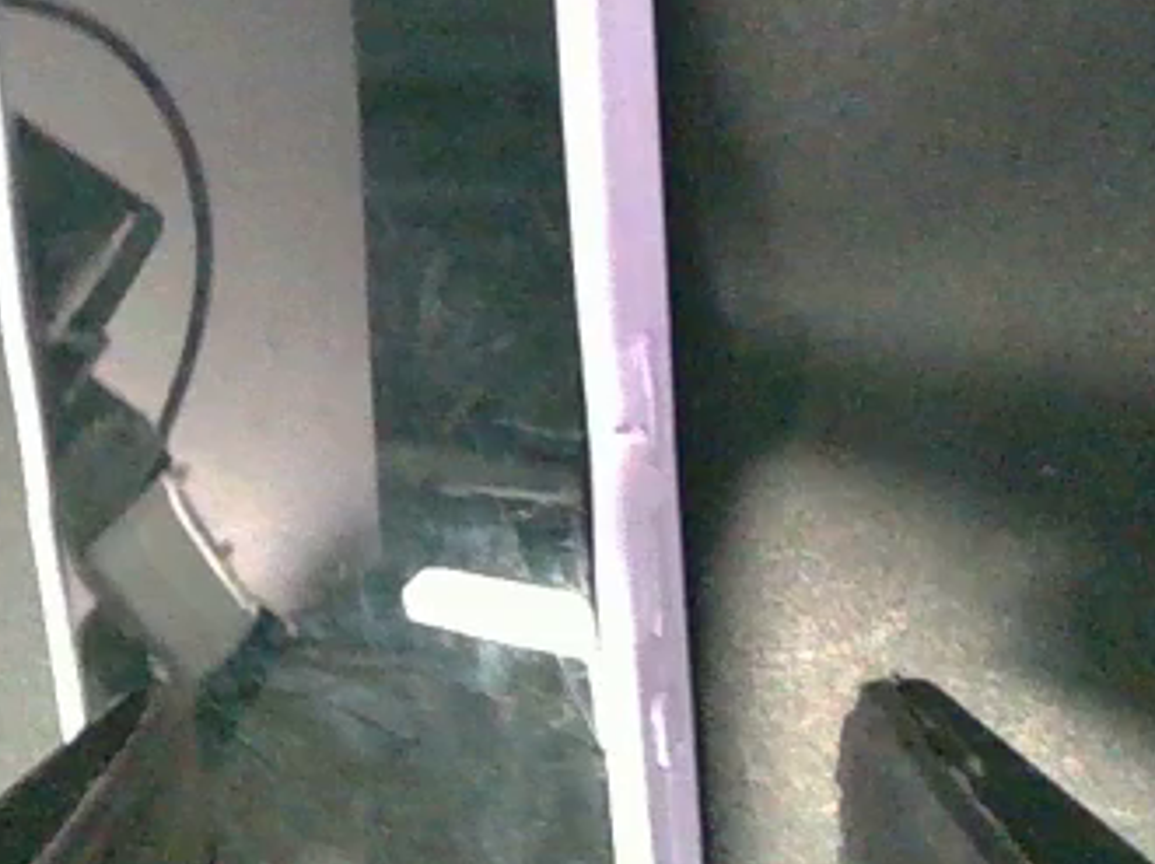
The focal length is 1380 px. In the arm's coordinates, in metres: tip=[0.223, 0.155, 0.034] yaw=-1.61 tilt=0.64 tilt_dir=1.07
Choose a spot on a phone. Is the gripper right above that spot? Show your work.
Phone: at (439, 134)
Where the gripper would land: (647, 659)
Error right in the image ≈ -0.020 m
Error up in the image ≈ 0.041 m
Image right, in the arm's axes = (cos(yaw), sin(yaw)) = (cos(-1.61), sin(-1.61)) = (-0.039, -0.999)
Image up, in the arm's axes = (-sin(yaw), cos(yaw)) = (0.999, -0.039)
Move = error right × image right + error up × image up = -0.020 × (-0.039, -0.999) + 0.041 × (0.999, -0.039) = (0.042, 0.018) m
Goal = tip + move = (0.223, 0.155) + (0.042, 0.018) = (0.265, 0.173) m
Length of the move = √(0.042² + 0.018²) = 0.046 m
Lined up (within 0.02 m)? 0.046 ≥ 0.02, so no
